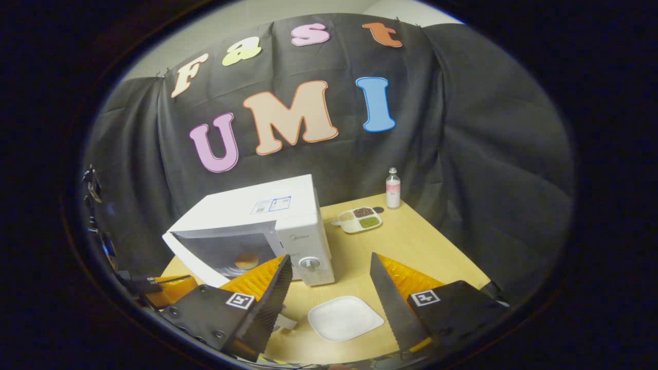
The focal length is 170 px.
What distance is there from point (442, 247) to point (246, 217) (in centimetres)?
54.1

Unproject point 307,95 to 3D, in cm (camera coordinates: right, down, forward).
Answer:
(-9.1, -43.3, 56.1)

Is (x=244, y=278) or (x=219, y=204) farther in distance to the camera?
(x=219, y=204)

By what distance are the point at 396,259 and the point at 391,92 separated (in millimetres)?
752

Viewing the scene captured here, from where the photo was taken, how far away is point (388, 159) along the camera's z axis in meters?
0.715

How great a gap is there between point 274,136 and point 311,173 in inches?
9.69

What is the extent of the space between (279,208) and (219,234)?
0.159m

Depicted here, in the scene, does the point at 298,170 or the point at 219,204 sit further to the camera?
the point at 298,170

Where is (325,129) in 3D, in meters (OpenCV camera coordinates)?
(-0.020, -0.282, 0.634)

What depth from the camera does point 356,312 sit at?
267mm

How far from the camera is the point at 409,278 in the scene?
89 mm

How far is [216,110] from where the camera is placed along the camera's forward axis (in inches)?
20.82

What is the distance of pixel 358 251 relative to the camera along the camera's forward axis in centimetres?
47.4

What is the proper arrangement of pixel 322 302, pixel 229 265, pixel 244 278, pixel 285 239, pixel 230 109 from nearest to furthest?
pixel 244 278
pixel 285 239
pixel 322 302
pixel 229 265
pixel 230 109

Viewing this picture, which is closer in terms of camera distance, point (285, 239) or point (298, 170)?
point (285, 239)

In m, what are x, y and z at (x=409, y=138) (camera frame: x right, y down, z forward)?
(0.372, -0.272, 0.670)

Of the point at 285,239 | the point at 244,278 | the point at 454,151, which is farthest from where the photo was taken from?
the point at 454,151

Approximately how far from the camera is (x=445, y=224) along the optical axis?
0.812 metres

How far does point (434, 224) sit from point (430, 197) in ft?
0.694

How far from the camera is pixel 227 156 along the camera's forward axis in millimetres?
635

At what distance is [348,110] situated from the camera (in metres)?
0.607

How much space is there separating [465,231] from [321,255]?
89.3 cm

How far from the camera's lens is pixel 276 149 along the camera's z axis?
2.132 ft
